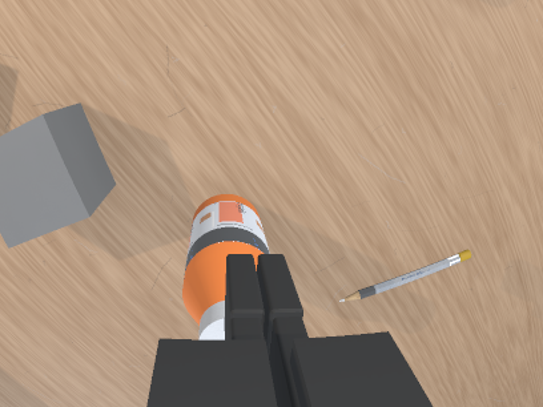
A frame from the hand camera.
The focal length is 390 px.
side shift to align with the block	11 cm to the left
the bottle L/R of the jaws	left
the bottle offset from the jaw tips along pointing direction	10 cm
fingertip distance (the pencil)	25 cm
